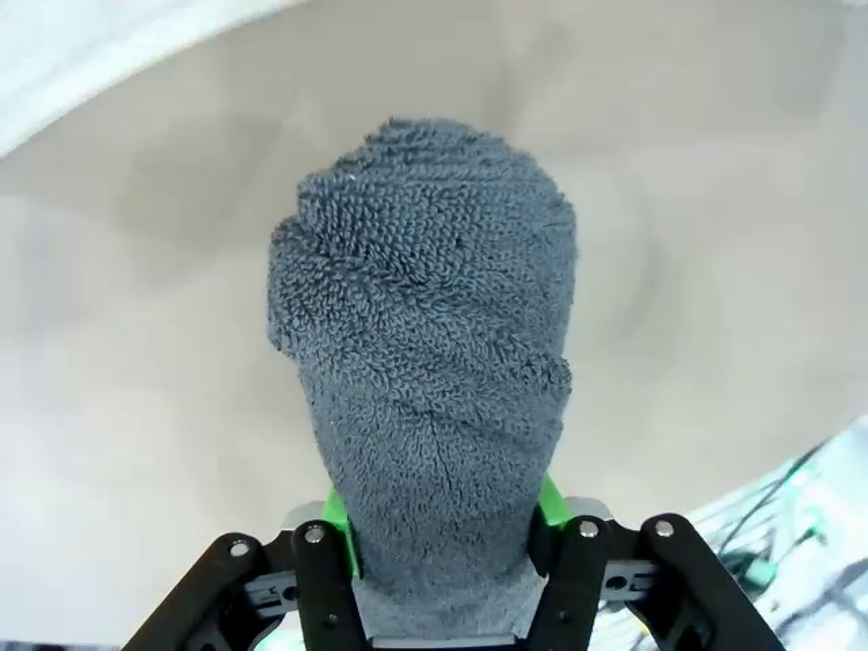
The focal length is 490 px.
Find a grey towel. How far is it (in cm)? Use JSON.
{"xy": [421, 274], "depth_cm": 9.5}
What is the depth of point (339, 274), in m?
0.095
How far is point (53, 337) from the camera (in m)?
0.199
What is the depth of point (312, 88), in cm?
18.3
